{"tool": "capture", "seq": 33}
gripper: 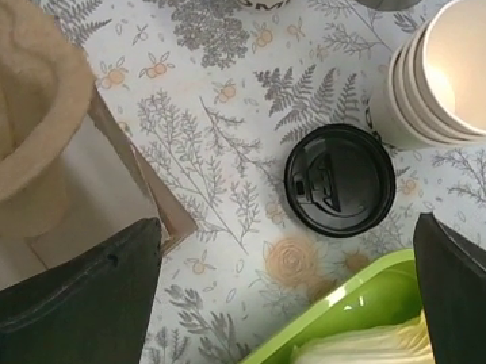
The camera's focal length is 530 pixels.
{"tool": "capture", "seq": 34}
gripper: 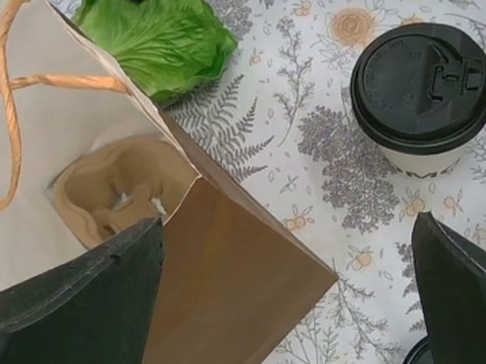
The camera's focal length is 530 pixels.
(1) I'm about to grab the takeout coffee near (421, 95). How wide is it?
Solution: ~8.6 centimeters
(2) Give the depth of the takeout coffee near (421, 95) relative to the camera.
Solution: ~32.4 centimeters
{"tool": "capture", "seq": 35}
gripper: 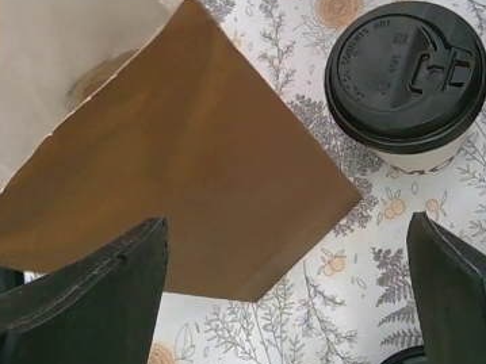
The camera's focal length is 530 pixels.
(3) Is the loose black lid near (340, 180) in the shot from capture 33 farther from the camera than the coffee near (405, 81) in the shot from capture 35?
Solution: yes
